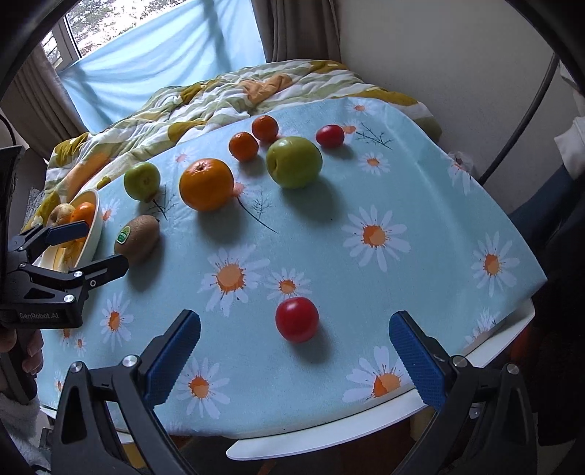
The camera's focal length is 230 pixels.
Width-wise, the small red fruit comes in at 3 cm.
